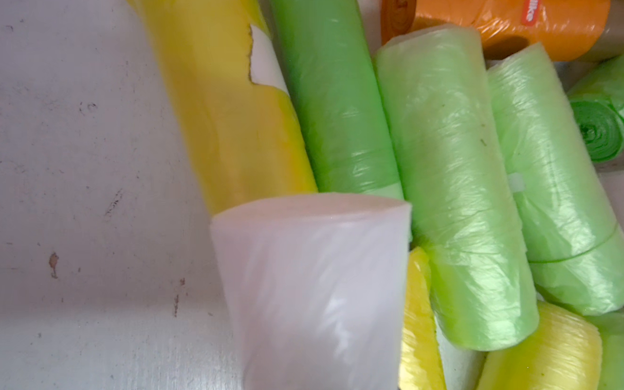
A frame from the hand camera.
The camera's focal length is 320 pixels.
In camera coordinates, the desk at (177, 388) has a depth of 15.4 centimetres.
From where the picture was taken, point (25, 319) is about 14.2 centimetres away.
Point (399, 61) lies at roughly 14.3 centimetres from the camera.
